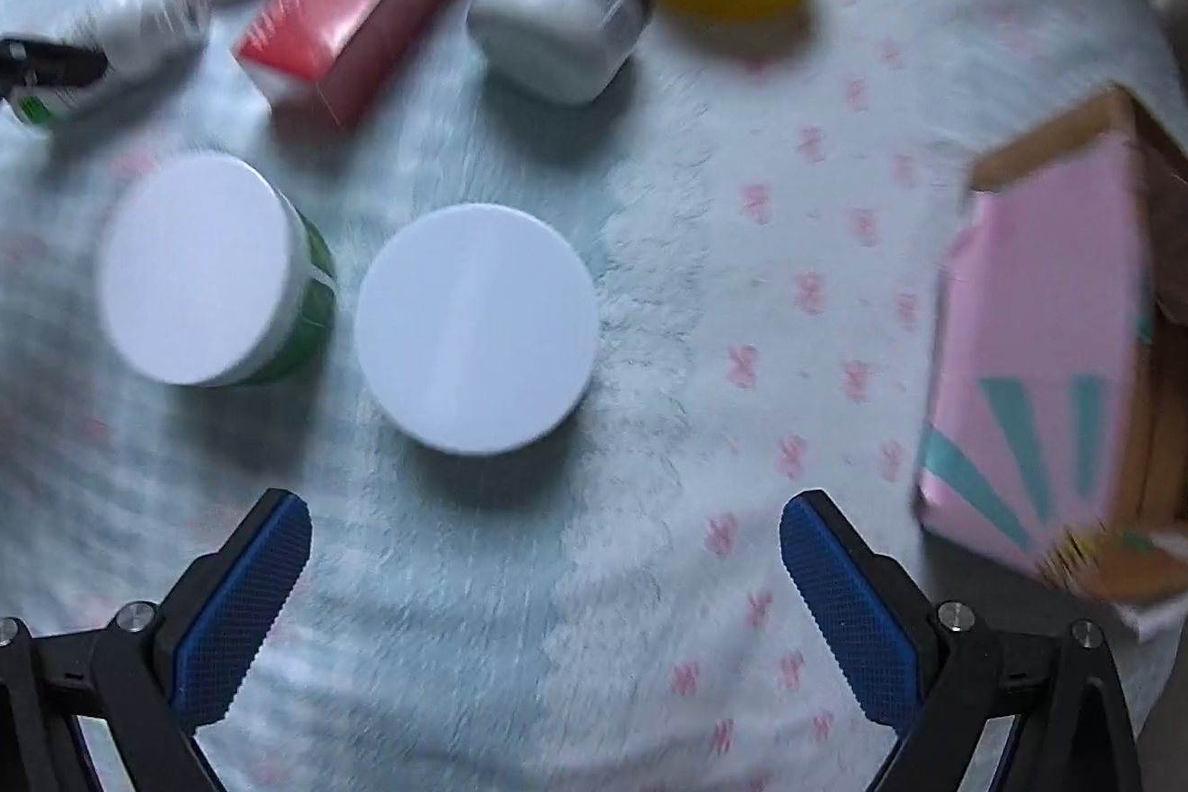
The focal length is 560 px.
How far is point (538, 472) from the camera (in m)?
0.182
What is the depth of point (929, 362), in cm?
18.7
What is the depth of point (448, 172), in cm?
18.9
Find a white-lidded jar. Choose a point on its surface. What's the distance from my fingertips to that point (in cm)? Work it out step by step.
Where the fingertips would meet: pixel (548, 492), depth ≈ 12.9 cm
White-lidded jar: pixel (477, 326), depth ≈ 15.2 cm
Ahead = object depth − fingertip depth = 15.2 − 12.9 = 2.3 cm
Right of the fingertips ≈ -1.9 cm
Down from the fingertips ≈ -4.0 cm
Total distance = √(ahead² + right² + down²) = √(2.3² + (-1.9)² + (-4.0)²) = 5.0 cm
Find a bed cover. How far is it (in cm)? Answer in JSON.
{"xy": [497, 669], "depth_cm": 17.3}
